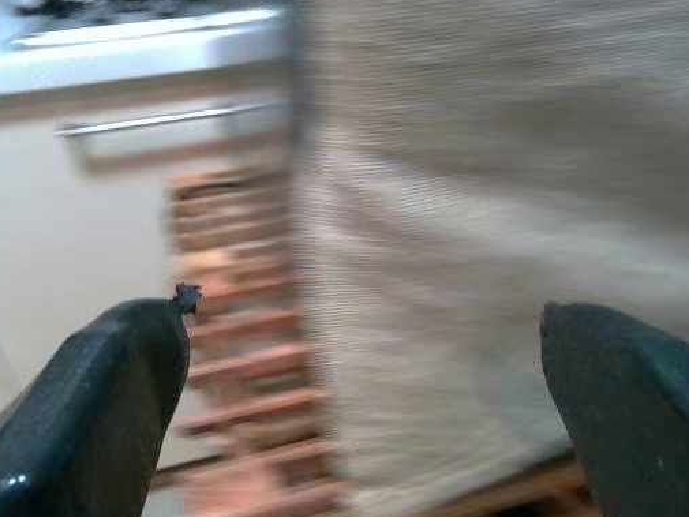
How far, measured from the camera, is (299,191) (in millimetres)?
181

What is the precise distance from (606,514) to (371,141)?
12.4cm

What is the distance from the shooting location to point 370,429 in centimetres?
21.6

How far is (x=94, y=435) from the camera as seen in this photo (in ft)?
0.207

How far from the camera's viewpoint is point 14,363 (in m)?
0.762

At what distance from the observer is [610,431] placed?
0.269 ft

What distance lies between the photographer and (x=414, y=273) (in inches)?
7.40

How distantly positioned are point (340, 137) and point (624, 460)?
125mm

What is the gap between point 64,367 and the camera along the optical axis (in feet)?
0.221

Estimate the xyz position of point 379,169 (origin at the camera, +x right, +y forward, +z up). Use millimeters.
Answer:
(11, 179, 28)

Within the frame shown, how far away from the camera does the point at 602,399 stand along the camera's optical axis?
83 mm

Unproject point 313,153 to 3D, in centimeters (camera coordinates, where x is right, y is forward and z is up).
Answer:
(-1.0, 17.8, 3.4)

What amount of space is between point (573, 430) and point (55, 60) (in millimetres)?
702

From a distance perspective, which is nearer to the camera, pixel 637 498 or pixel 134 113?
pixel 637 498

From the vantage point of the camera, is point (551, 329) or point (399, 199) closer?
point (551, 329)

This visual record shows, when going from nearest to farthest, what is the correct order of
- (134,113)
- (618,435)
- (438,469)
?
(618,435) < (438,469) < (134,113)

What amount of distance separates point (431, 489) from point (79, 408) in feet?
0.624

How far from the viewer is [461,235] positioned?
0.184 meters

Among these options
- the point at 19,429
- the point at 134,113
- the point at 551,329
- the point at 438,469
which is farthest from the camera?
the point at 134,113

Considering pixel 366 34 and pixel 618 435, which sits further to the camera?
pixel 366 34

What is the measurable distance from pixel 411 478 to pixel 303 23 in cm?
17.5

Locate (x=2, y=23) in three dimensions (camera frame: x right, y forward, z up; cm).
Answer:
(-51.8, 80.9, 35.5)
